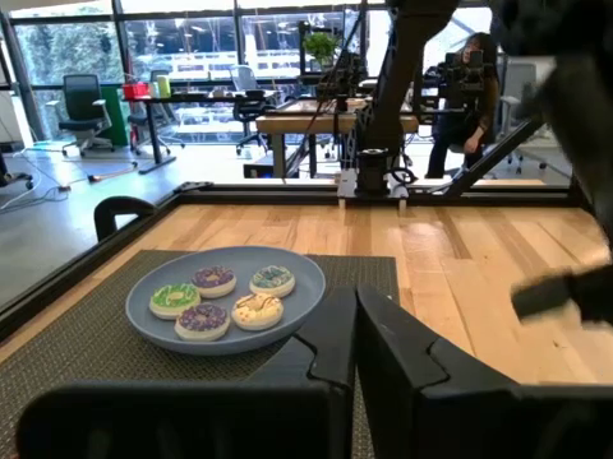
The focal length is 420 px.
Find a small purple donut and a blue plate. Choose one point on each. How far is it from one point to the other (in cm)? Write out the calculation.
Small purple donut: at (212, 276), depth ~ 46.5 cm
Blue plate: at (247, 259), depth ~ 50.9 cm
Gap across the image ~ 3.5 cm
Depth gap = 50.9 - 46.5 = 4.4 cm
Straight-line distance = sqrt(gap across the image**2 + depth gap**2) = sqrt(3.5**2 + 4.4**2) = 5.6 cm
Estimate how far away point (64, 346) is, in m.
0.380
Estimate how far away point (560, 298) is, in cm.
24.4
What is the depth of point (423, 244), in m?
0.586
